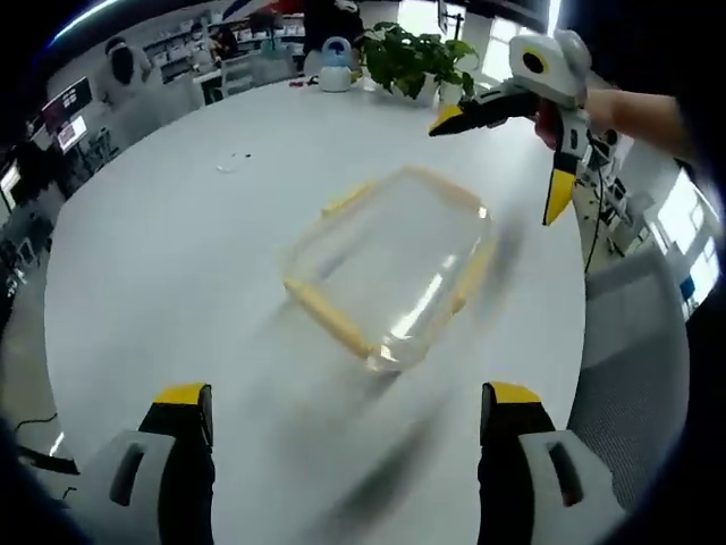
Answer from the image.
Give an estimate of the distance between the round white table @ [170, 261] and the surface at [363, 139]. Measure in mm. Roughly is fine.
Close to 381 millimetres.
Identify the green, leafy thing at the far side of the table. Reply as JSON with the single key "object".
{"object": "potted plant"}
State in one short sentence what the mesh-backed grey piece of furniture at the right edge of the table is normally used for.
It is a chair, normally used for sitting on.
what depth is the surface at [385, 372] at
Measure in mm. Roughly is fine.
Approximately 177 millimetres.
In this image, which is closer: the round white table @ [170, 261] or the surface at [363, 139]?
The round white table @ [170, 261] is the nearer one.
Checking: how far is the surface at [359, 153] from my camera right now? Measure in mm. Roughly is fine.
Somewhere near 365 millimetres.
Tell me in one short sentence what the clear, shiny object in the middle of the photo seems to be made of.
It seems to be made mostly of transparent plastic.
